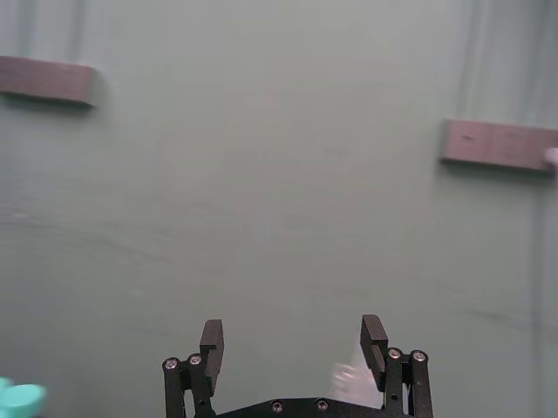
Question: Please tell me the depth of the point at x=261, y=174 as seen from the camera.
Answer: Its depth is about 0.763 meters.

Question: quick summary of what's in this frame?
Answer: A blurry wrist-camera view of a plain grey surface with a reddish-brown block at each side, a turquoise object in the lower left corner, and an open black gripper at the bottom.

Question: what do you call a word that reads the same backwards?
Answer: A palindrome

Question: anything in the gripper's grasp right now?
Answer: No, nothing between the fingers

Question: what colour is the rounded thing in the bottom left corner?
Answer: Turquoise

